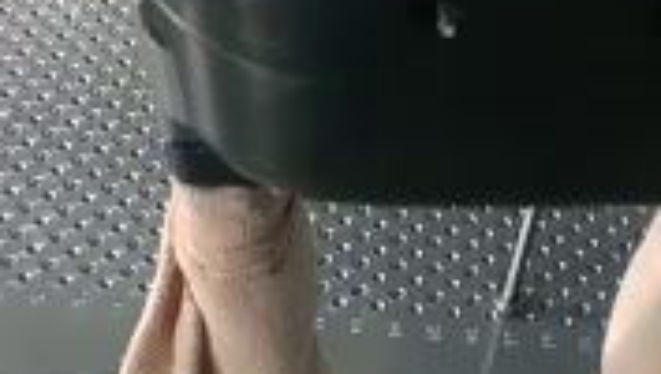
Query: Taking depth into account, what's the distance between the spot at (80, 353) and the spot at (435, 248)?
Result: about 19.1 cm
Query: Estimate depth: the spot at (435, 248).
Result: about 60.7 cm
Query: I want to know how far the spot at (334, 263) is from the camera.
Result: about 59.3 cm
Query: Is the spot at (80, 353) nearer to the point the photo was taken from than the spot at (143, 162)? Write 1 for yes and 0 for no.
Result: 1
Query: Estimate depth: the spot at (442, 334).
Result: about 56.0 cm
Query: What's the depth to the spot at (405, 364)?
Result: about 54.4 cm
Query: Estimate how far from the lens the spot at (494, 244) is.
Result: about 61.0 cm
